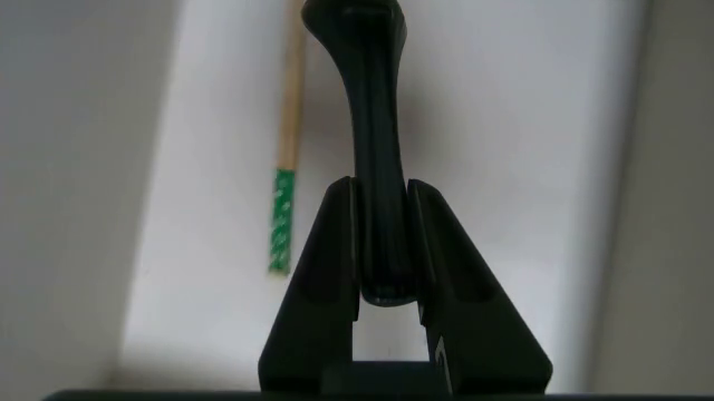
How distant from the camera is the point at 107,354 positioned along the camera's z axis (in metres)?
0.258

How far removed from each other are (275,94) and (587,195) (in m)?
0.239

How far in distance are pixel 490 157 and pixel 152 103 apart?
0.245m

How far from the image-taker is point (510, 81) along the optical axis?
260 mm

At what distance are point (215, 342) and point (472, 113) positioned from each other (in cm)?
25.4

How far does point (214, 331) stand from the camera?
0.272 m

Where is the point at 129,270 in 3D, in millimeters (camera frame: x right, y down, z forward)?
(-164, 52, 264)

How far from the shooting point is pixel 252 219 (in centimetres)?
27.2

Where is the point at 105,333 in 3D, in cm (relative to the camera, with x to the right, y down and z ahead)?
(-17.3, 9.4, 25.1)

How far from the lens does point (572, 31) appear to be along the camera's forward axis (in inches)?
10.08

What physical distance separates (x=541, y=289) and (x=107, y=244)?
30.2 centimetres

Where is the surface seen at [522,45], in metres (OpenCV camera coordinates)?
(0.120, -0.110, 0.257)

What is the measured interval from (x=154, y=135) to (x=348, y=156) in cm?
14.1

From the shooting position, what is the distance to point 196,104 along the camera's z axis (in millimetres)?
265

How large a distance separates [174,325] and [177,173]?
0.114 m

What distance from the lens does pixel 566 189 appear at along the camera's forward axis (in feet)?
0.876

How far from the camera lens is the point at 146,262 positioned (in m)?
0.269

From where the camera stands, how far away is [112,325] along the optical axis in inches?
10.14
